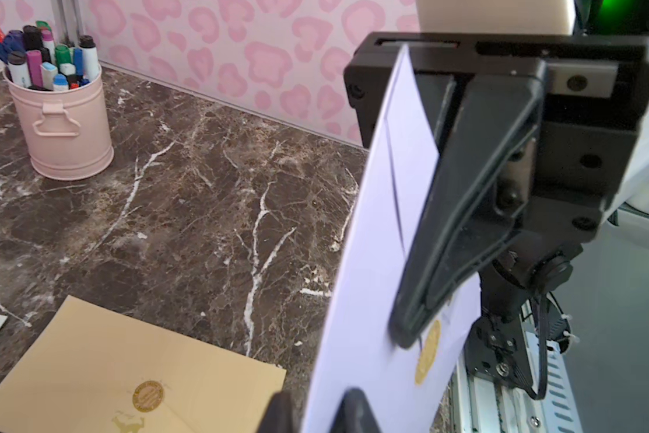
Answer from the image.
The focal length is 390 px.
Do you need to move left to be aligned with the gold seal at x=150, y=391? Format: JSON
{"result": true}
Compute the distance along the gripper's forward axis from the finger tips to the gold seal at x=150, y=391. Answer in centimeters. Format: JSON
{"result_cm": 16.4}
